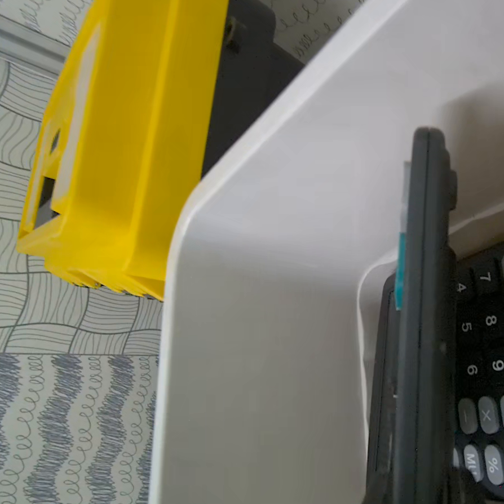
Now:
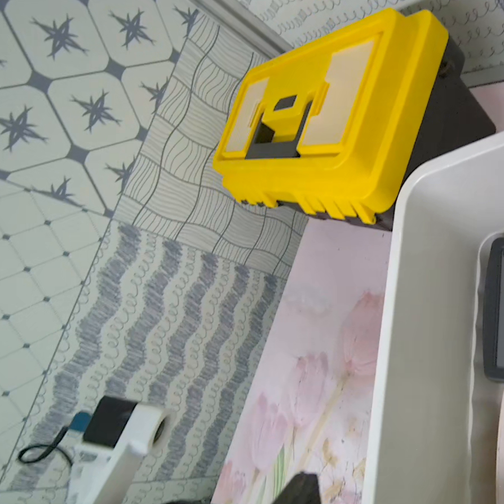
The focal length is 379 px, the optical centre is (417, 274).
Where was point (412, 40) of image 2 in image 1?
[165, 6]
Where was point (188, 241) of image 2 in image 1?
[25, 347]
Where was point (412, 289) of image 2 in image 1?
[213, 415]
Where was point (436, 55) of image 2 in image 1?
[213, 19]
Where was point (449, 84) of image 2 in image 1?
[255, 59]
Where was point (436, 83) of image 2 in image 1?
[223, 62]
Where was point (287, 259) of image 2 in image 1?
hidden
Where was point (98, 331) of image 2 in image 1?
out of view
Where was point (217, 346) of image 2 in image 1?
[106, 466]
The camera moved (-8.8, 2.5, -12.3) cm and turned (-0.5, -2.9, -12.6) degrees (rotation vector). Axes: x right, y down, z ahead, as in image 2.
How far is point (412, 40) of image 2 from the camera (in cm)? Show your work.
In image 1: (165, 6)
Lens distortion: small, but non-square pixels can throw off triangulation
Depth: about 33.0 cm
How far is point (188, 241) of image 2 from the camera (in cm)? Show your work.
In image 1: (25, 347)
Lens distortion: small
With the camera's turn undone = (25, 347) rotated by (0.5, 2.9, 12.6) degrees = (57, 259)
Disparity in x = 57 - 188 = -131 px
Pixels from centre = 57 - 417 = -360 px
Depth = (focal length * move right - pixels from centre * move ahead) / disparity = (379 * (-8.8) - (-360) * (-12.3)) / (-131) = (-3335.2 - 4428) / (-131) = -7763.2 / (-131) = 59.3 cm
